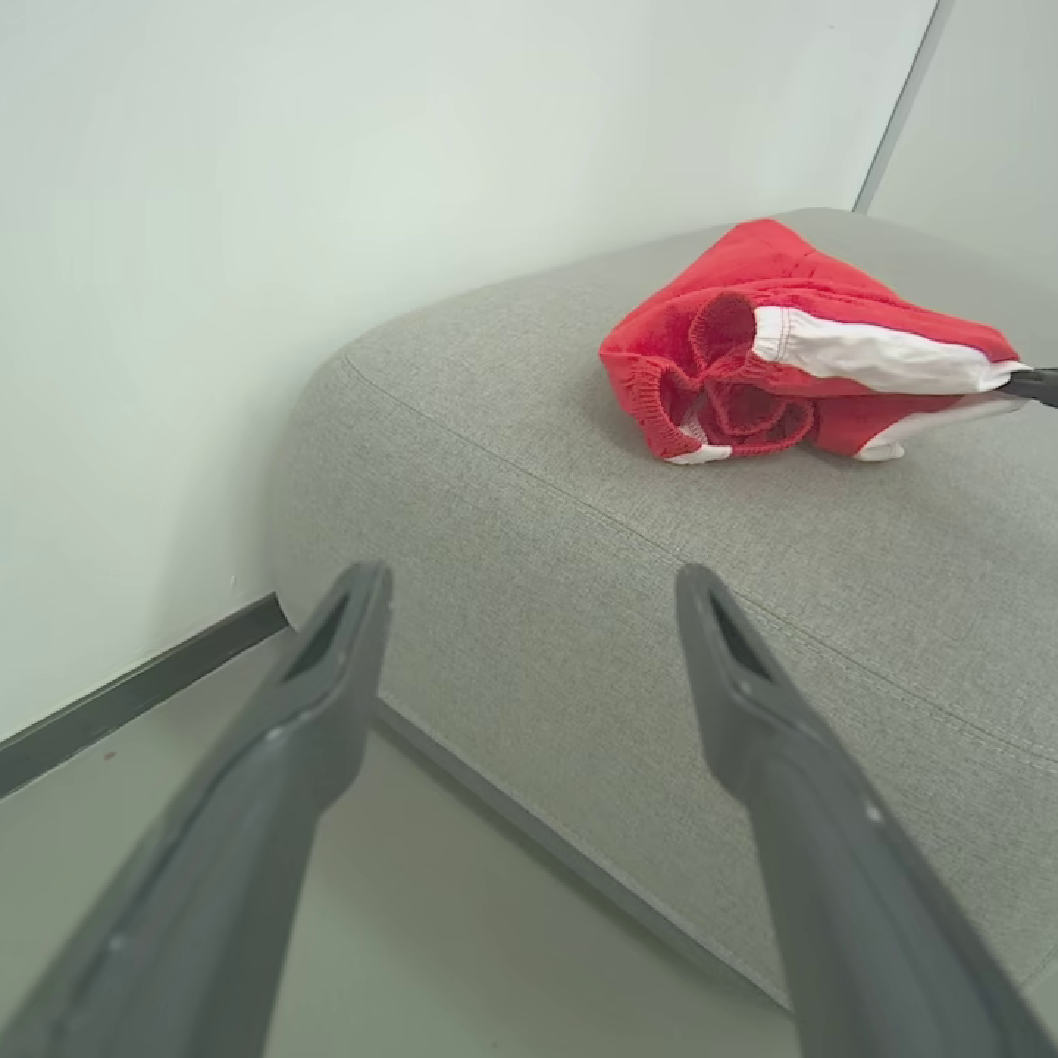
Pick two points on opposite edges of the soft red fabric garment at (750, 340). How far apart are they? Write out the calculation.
Actual span ~ 19.8 cm
Edges: (603, 342), (1002, 339)
Apparent span = sqrt((1002 - 603)**2 + (342 - 339)**2) = 399 px
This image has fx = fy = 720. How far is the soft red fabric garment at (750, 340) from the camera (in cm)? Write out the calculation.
Distance = focal length * actual span / apparent span = 720 * 19.8 / 399 = 35.7 cm
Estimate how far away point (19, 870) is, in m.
0.483
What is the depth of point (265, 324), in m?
0.491
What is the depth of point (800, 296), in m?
0.359
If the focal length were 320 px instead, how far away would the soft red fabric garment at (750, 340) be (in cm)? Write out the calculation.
Distance = focal length * actual span / apparent span = 320 * 19.8 / 399 = 15.9 cm
